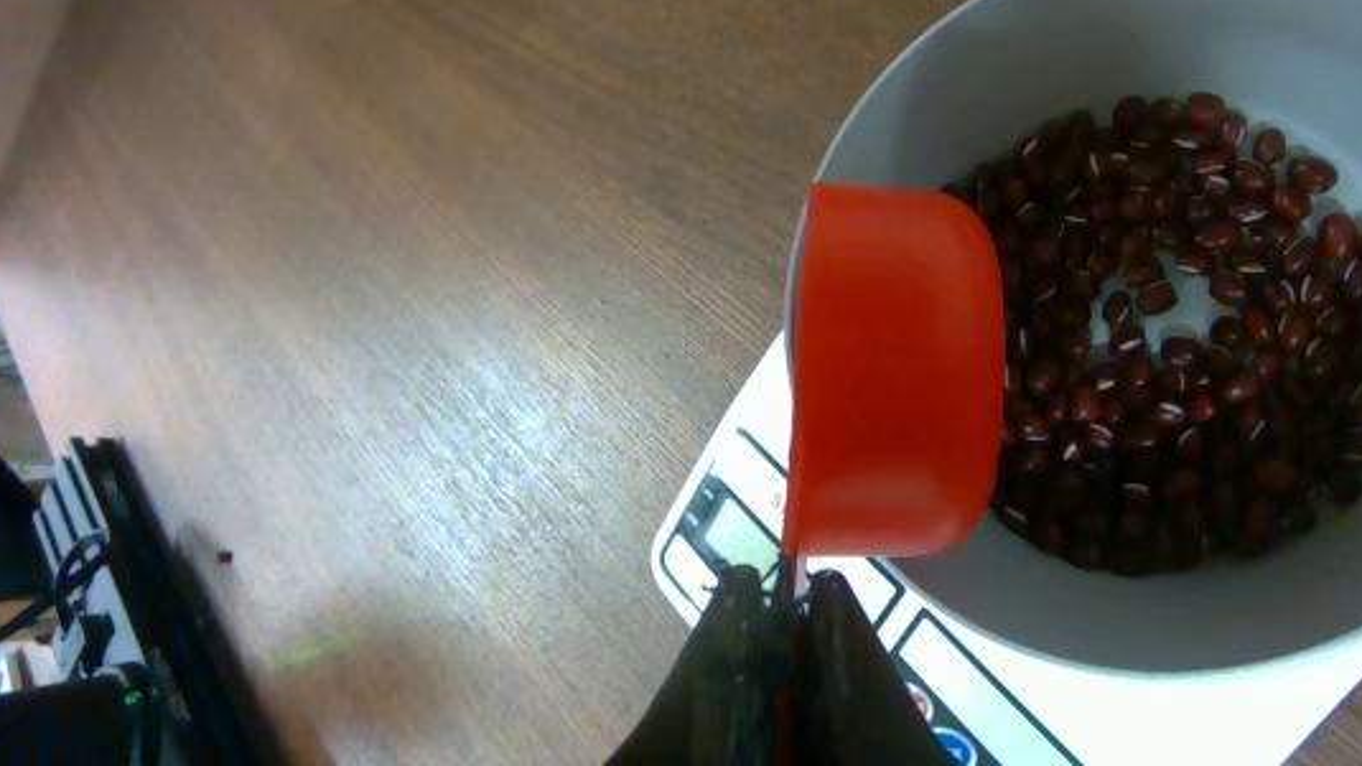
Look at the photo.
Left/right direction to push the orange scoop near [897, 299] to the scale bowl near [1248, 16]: right.
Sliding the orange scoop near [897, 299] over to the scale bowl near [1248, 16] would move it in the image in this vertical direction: up.
